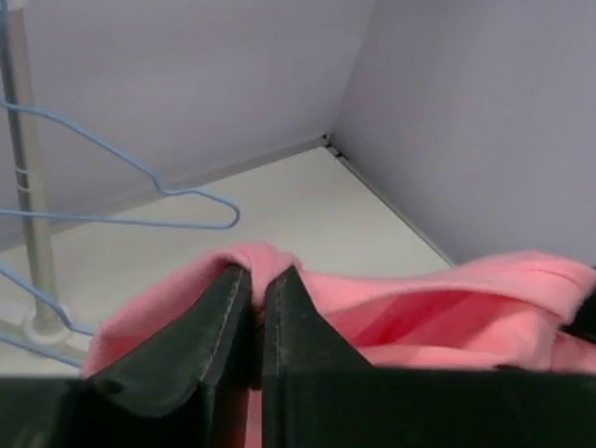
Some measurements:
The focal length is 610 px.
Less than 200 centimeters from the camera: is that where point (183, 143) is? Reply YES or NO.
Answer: YES.
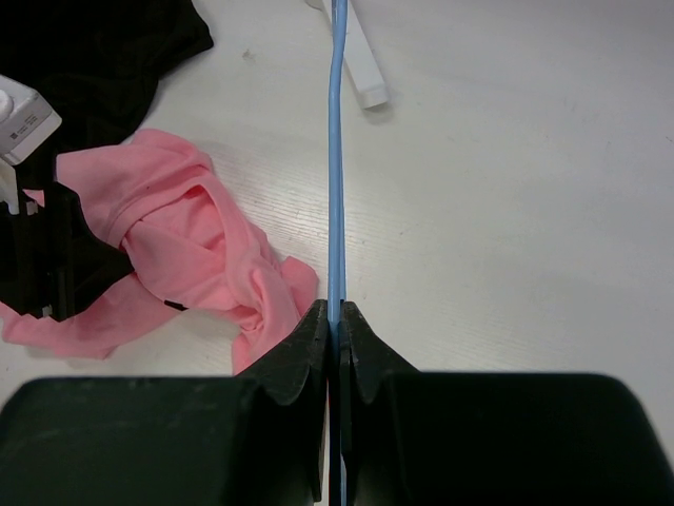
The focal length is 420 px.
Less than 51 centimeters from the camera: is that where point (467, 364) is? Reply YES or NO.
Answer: YES.
